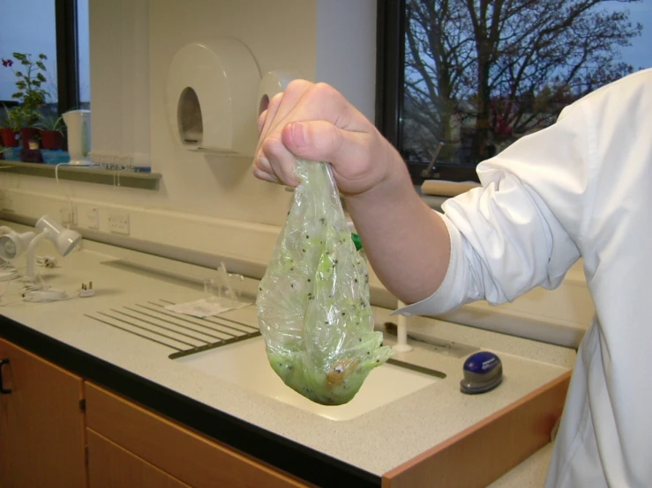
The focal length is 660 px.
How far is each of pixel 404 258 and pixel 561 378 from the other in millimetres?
677

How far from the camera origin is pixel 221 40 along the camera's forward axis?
195 cm

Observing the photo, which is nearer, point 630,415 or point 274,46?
point 630,415

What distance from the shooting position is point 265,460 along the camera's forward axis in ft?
3.47

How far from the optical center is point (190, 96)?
201 cm

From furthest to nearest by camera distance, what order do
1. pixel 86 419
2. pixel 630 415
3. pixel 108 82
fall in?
1. pixel 108 82
2. pixel 86 419
3. pixel 630 415

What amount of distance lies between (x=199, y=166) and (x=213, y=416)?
4.07 feet

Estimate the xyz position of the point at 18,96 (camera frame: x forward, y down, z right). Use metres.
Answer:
(3.44, -0.77, -1.61)

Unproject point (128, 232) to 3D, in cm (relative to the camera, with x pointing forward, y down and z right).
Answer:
(248, -4, -75)

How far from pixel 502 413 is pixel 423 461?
0.75 ft

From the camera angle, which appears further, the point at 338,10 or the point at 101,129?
the point at 101,129

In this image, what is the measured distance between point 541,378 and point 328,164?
84 cm

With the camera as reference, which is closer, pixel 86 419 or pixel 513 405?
pixel 513 405

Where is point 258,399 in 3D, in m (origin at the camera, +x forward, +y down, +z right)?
(1.18, 0.28, -0.12)

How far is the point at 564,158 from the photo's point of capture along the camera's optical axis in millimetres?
769

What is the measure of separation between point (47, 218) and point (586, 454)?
6.06ft

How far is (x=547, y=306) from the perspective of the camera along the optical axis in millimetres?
1422

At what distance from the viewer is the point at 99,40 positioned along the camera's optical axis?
2580mm

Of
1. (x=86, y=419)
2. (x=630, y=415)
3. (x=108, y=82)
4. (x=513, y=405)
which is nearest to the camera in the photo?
(x=630, y=415)

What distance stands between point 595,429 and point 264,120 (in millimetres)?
530

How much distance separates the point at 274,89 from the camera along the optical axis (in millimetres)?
1754

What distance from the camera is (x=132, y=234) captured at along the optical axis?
2.46 m

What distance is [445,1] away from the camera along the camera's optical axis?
6.04 feet
